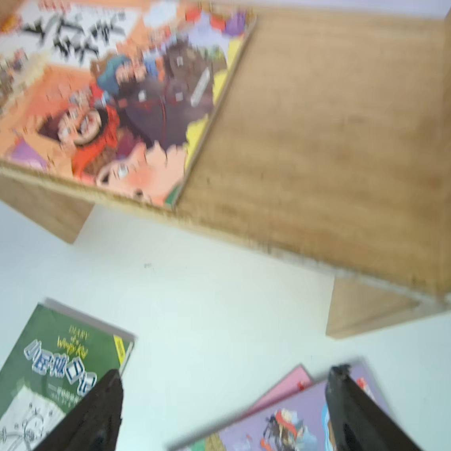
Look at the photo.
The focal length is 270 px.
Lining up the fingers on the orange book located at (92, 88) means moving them 0.101 m to the left and 0.089 m up.
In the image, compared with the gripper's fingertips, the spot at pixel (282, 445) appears lower.
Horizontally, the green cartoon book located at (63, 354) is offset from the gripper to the left.
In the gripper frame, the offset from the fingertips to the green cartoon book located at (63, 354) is 0.198 m to the left, 0.185 m down and 0.169 m forward.
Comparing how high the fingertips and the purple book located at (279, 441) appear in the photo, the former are higher.
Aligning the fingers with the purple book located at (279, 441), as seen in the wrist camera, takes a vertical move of 0.210 m down.
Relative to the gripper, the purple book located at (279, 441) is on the right.
